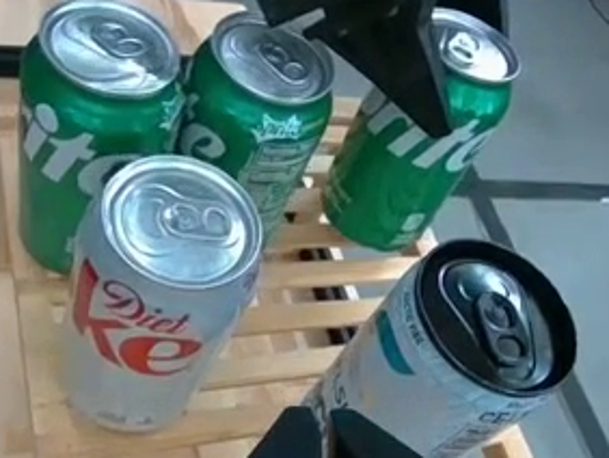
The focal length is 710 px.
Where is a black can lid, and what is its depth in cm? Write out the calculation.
Pixel: (497, 318)
Endpoints: (431, 253), (559, 381)
Size in the image = sqrt((559 - 431)^2 + (381 - 253)^2) = 181 px
Real size: about 5.3 cm
Distance = focal length * real size / size in the image = 710 * 5.3 / 181 = 20.8 cm
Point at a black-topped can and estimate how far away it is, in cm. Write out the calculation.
Pixel: (458, 355)
Endpoints: (383, 304), (521, 418)
Size in the image = sqrt((521 - 383)^2 + (418 - 304)^2) = 179 px
Real size: about 5.2 cm
Distance = focal length * real size / size in the image = 710 * 5.2 / 179 = 20.6 cm
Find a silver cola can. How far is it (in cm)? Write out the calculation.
Pixel: (167, 253)
Endpoints: (71, 281), (244, 307)
Size in the image = sqrt((244 - 71)^2 + (307 - 281)^2) = 175 px
Real size: about 6.0 cm
Distance = focal length * real size / size in the image = 710 * 6.0 / 175 = 24.3 cm
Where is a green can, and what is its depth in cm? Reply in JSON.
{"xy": [98, 61], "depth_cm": 25.7}
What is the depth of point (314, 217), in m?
0.43
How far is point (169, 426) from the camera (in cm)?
32.5
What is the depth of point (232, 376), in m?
0.35
